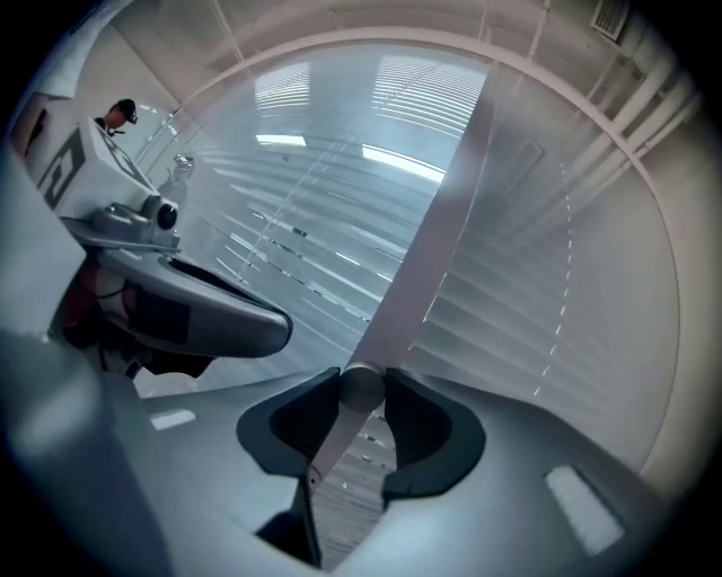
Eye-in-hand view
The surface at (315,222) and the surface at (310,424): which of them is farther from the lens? surface at (315,222)
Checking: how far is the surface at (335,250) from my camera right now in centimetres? 16.6
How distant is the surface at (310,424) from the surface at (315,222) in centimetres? 17.5
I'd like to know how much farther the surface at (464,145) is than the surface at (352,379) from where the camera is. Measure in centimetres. 2.5
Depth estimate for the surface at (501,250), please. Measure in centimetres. 14.1
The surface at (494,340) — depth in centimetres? 12.7
